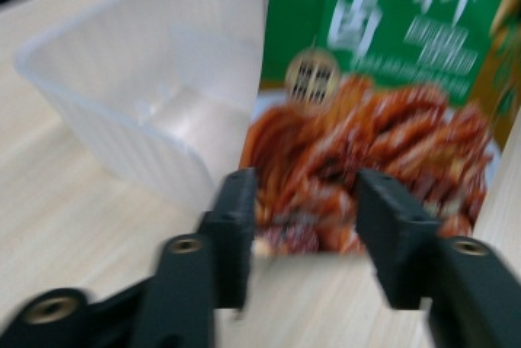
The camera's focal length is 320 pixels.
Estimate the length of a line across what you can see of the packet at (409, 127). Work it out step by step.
True span ≈ 14.2 cm
Edge pixels: (251, 127), (511, 127)
Span in pixels = 511 − 251 = 260 px
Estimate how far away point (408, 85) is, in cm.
15.6
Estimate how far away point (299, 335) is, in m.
0.174
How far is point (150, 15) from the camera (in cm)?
23.6
